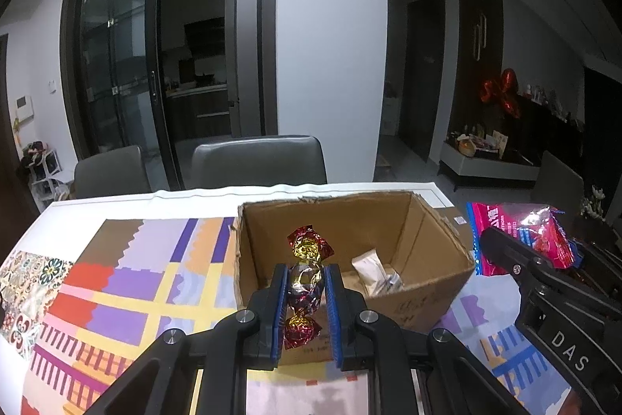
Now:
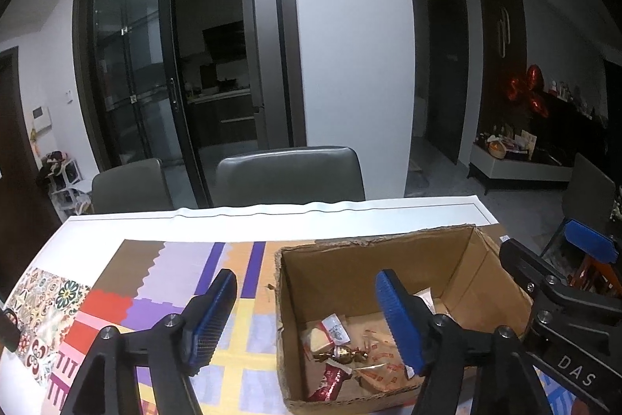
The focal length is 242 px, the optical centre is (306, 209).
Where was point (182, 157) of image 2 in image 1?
[159, 148]
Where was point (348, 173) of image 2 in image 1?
[311, 159]
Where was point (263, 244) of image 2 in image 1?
[232, 219]
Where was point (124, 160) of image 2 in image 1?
[103, 150]
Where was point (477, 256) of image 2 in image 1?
[416, 219]
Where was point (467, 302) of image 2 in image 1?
[412, 263]
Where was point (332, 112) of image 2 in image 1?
[303, 107]
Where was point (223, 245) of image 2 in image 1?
[196, 221]
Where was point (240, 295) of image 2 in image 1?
[211, 260]
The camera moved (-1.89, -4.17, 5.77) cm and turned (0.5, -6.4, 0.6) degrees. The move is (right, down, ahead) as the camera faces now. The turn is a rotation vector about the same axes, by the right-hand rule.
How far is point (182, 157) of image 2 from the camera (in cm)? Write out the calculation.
In image 1: (159, 148)
Lens distortion: too large to triangulate
Depth by eye ≈ 139.7 cm
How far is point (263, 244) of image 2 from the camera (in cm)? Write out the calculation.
In image 1: (232, 219)
Lens distortion: small
Without the rotation = (232, 219) rotated by (-0.5, 6.4, -0.6) degrees = (261, 221)
Shift in y = 221 − 244 = -23 px
Pixels from centre = 221 − 209 = 12 px
Depth = (focal length × move down − pixels from centre × move ahead) / shift = (242 × (-4.17) − 12 × 5.77) / (-23) = (-1009.14 − 69.24) / (-23) = -1078.38 / (-23) = 46.9 cm
